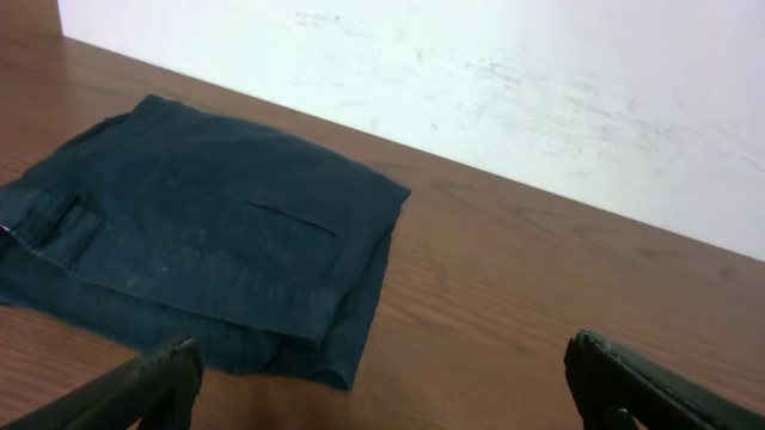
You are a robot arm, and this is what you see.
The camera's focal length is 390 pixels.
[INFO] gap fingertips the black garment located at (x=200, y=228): 219 mm
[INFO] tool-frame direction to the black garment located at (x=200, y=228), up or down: down
